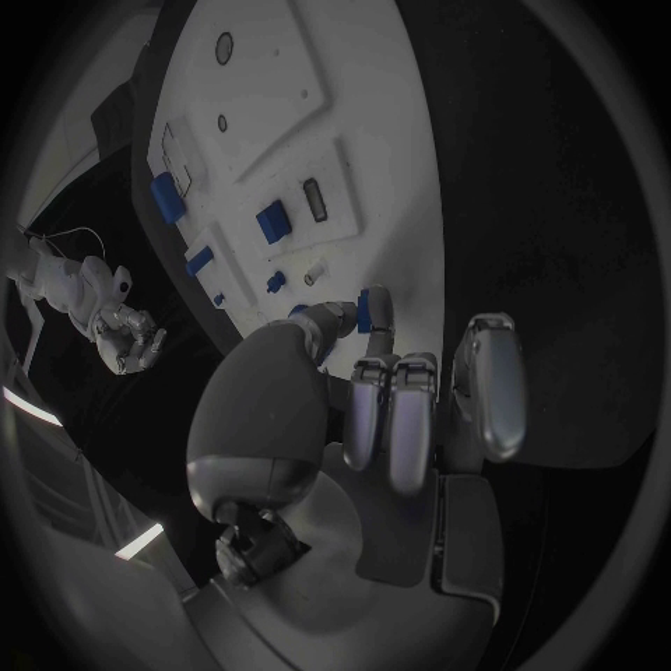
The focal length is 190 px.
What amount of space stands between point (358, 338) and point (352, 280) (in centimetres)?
6.2

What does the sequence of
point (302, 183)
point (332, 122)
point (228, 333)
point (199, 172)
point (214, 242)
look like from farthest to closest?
point (228, 333), point (214, 242), point (199, 172), point (302, 183), point (332, 122)

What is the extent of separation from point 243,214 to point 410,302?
162 mm

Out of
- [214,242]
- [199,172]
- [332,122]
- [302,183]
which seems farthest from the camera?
[214,242]

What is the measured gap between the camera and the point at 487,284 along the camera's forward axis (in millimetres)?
103

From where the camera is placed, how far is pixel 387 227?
0.371ft

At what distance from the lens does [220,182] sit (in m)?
0.152

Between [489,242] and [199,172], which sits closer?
[489,242]

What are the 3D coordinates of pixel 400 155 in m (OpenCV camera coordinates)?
(0.033, -0.079, 0.083)

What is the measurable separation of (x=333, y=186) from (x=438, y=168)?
2.44 inches

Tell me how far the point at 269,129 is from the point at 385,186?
3.30 inches

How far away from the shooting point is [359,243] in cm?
13.1

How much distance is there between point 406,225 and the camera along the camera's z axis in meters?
0.106

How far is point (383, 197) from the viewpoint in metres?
0.102

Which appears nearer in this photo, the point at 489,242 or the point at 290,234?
the point at 489,242

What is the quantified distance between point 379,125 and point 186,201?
280mm

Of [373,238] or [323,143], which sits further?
[373,238]

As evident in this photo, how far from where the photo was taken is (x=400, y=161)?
8.5 centimetres

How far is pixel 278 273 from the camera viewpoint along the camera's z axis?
198 mm

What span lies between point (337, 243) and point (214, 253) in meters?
0.185

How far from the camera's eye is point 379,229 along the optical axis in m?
0.117

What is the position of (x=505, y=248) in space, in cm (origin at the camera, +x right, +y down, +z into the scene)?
(10.0, -4.3, 8.4)

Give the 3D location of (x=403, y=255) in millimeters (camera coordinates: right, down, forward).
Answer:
(43, -44, 120)
